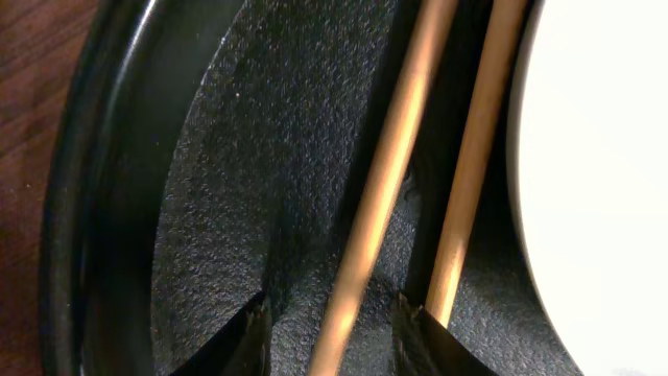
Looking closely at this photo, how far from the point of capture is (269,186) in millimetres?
94

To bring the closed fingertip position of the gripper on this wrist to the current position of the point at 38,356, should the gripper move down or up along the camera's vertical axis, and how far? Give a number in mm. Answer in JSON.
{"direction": "down", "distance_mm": 20}

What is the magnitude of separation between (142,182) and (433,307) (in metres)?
0.084

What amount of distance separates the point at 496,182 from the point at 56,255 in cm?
11.3

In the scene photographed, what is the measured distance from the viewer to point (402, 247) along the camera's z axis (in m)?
0.097

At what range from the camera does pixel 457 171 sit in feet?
0.291

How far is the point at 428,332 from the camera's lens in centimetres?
6.8

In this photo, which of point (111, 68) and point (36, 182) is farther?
point (36, 182)

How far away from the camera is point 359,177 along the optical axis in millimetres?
94

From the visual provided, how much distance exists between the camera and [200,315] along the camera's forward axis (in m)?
0.101

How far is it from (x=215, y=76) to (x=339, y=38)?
3.3cm

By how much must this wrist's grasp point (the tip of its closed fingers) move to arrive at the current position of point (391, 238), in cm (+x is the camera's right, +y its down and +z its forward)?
(1.7, -2.0, 0.1)

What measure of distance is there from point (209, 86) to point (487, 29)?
0.072 metres

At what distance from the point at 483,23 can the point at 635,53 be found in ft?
0.122

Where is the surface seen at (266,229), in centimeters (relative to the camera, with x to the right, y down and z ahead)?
(-1.9, 1.1, 9.6)

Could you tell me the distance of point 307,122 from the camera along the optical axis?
0.296 ft

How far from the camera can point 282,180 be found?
0.306 ft

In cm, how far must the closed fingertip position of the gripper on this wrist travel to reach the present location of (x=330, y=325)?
0.5

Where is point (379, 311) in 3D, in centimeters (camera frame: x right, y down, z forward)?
(1.3, 3.7, 10.1)

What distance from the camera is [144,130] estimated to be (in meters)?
0.083

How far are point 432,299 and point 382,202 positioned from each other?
3.0 centimetres

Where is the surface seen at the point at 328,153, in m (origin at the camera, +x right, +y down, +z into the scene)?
(-0.002, -0.010, 0.092)

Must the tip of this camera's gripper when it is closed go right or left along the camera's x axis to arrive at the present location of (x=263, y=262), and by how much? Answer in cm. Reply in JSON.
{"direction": "left", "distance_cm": 2.0}
